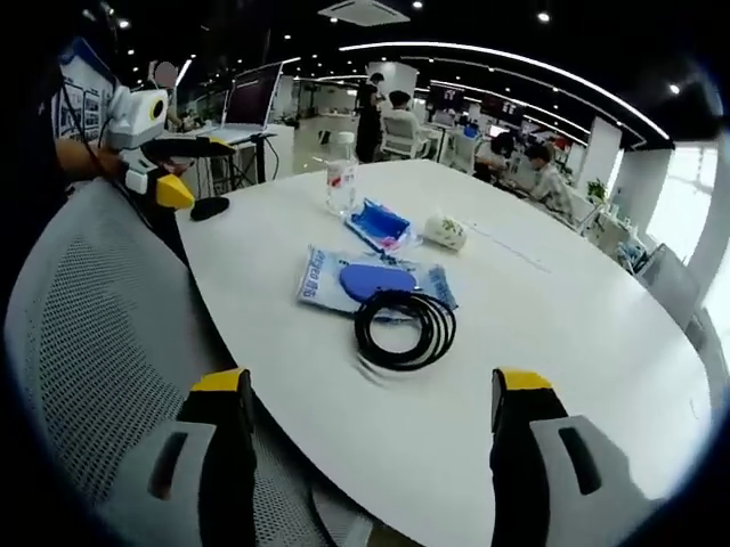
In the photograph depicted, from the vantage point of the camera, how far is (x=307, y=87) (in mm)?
4436

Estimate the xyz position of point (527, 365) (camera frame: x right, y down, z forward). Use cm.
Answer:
(21.8, 13.3, 26.1)

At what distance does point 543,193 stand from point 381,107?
2.590 m

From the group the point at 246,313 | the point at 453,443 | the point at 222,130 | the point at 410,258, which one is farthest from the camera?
the point at 222,130

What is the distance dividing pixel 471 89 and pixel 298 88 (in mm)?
4175

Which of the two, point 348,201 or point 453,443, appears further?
point 348,201

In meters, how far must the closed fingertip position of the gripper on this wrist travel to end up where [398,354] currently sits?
0.135

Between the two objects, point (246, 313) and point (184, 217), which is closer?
point (246, 313)

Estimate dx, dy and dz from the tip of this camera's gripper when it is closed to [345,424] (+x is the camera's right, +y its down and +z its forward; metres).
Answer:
(-0.034, 0.091, 0.064)

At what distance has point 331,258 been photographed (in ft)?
1.212

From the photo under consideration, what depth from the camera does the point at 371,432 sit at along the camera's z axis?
188 millimetres

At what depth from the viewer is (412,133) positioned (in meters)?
2.500

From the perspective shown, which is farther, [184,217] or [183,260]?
[184,217]

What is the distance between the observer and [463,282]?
389 mm

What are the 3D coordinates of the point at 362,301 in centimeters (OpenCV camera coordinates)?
(-1.0, 4.3, 31.6)

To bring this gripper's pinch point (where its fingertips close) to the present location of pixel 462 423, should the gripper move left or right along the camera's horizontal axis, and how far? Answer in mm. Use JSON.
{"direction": "right", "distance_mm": 85}

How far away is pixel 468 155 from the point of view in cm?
234.3

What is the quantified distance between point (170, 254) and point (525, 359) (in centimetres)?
55.6

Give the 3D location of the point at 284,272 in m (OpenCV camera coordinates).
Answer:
(-0.127, 0.006, 0.346)

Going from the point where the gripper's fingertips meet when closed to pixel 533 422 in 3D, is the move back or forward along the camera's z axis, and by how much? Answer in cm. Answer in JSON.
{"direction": "back", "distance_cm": 7.1}

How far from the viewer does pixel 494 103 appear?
2.310m

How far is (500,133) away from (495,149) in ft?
0.636

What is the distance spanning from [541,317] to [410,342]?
0.855 feet

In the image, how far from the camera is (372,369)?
0.245 metres

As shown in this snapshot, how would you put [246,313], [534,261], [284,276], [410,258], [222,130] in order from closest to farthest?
[246,313] → [284,276] → [410,258] → [534,261] → [222,130]

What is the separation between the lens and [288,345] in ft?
0.825

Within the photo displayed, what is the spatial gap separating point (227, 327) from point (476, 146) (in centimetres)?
274.5
